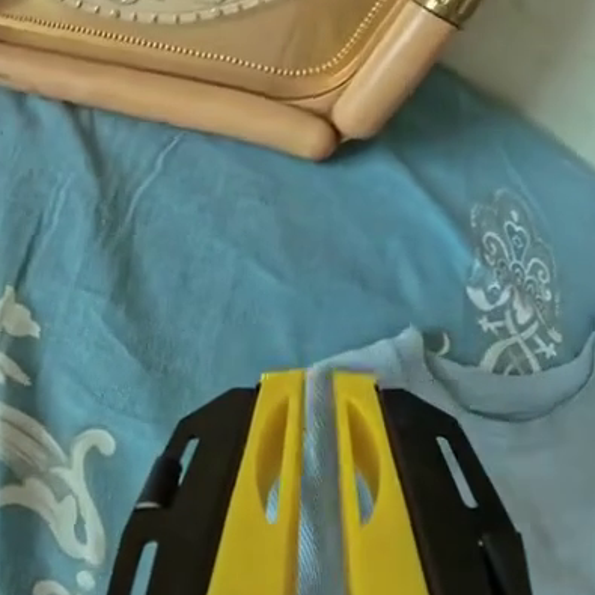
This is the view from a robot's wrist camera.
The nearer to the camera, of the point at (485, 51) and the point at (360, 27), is the point at (360, 27).
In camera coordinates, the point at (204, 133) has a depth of 32.8 centimeters.
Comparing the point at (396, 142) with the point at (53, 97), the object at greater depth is the point at (396, 142).
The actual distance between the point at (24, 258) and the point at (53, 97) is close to 13.9 centimeters.
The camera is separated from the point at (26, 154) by 28.1 centimeters.
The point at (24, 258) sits 25.9 centimeters from the camera.
